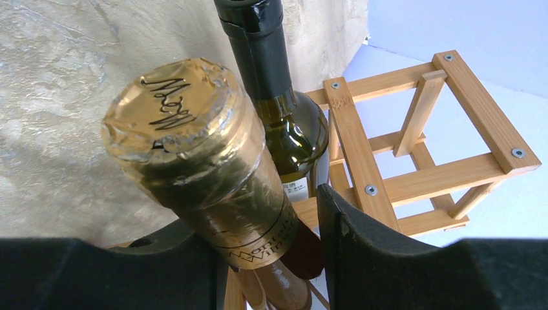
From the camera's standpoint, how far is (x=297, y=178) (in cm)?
20.1

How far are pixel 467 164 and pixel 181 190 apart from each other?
21.0 centimetres

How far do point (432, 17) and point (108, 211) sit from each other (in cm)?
48.3

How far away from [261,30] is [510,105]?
489mm

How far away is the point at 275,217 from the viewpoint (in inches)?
3.76

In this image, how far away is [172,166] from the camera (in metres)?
0.06

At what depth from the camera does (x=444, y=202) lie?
0.28 m

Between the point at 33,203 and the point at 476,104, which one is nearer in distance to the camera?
the point at 33,203

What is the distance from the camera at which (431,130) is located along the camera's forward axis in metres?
0.46

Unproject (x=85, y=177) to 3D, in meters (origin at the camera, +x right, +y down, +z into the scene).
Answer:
(-0.128, 0.012, 0.183)

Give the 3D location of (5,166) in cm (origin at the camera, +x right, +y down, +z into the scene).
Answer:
(-14.3, 0.4, 14.5)

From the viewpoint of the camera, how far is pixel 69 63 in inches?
5.81

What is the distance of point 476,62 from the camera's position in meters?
0.44

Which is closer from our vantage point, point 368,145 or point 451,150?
point 368,145

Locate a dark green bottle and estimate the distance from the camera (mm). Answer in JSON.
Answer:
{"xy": [287, 126], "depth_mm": 184}

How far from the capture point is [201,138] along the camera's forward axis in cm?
6.0

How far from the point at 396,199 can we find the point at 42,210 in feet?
0.75

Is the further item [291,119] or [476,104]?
[476,104]
